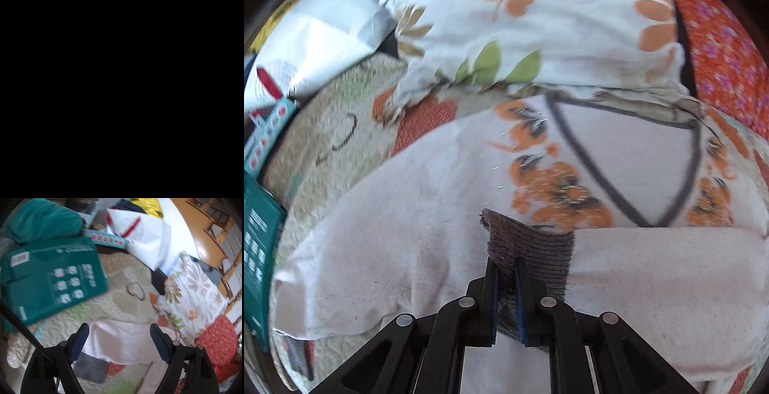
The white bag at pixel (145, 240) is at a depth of 405 millimetres.
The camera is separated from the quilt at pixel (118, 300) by 334 millimetres.
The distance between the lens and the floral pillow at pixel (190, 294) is 403 millimetres.
